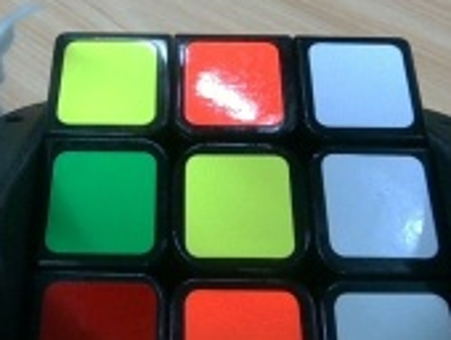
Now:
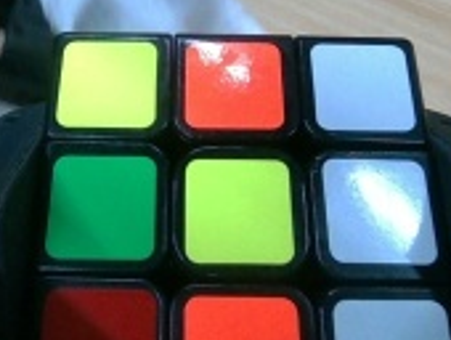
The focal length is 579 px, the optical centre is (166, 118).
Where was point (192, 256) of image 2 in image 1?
moved
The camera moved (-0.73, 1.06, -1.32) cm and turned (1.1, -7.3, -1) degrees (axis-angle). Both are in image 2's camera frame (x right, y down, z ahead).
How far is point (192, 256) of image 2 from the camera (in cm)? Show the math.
In image 1: it moved, so can't triangulate
Estimated depth ≈ 7.9 cm
